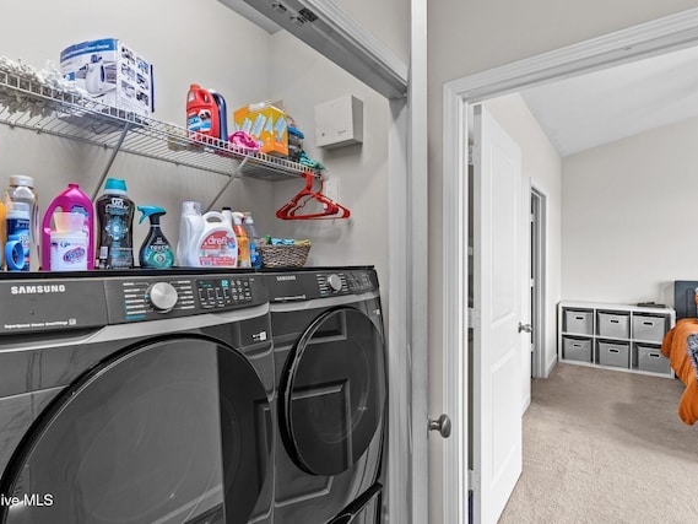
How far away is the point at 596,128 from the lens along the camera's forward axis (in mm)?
4683

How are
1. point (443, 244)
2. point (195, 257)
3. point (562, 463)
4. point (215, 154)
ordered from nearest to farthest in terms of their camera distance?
point (195, 257) < point (215, 154) < point (443, 244) < point (562, 463)

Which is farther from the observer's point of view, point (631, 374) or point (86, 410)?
point (631, 374)

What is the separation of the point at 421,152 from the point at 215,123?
732mm

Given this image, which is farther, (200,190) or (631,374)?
(631,374)

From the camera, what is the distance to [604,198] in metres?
5.45

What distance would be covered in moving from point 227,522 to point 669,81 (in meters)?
4.83

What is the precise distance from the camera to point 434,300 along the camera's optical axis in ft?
5.46

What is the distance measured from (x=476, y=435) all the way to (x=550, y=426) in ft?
6.39

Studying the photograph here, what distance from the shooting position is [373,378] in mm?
1302

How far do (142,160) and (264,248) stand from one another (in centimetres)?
53

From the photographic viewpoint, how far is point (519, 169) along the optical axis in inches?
103

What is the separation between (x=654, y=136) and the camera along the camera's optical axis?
5181 millimetres

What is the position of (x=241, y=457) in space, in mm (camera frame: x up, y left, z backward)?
(-422, 235, -851)

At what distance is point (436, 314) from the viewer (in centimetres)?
166

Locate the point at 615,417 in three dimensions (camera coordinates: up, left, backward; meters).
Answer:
(-1.34, -2.28, -3.51)

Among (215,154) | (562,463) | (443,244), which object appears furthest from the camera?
(562,463)

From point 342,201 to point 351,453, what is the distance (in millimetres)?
960

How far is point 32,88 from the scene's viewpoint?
86 centimetres

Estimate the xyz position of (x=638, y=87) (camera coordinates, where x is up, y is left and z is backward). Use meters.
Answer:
(1.59, -2.63, -3.73)

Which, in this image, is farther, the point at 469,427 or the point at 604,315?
the point at 604,315

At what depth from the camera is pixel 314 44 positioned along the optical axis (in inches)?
34.0

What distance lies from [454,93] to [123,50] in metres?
1.18
